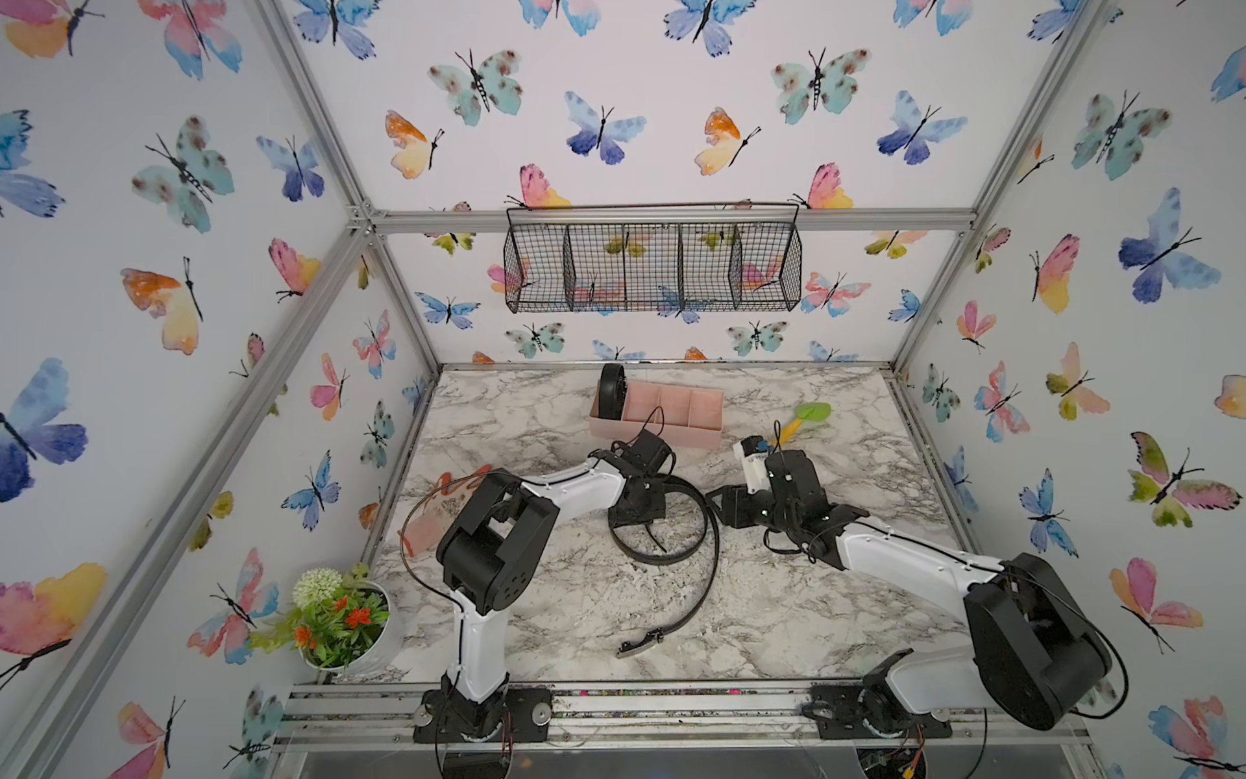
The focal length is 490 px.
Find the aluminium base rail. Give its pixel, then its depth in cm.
(742, 713), 76.6 cm
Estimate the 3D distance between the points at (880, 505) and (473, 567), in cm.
80.9
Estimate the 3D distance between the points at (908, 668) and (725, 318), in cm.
81.3
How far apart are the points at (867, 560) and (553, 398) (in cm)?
78.4
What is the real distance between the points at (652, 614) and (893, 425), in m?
0.695
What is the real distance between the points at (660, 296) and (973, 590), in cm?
83.4
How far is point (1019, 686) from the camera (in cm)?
43.4
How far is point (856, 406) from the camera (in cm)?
115.7
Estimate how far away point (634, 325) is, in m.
1.205
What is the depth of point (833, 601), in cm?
87.1
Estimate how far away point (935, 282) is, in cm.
107.0
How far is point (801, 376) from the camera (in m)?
1.221
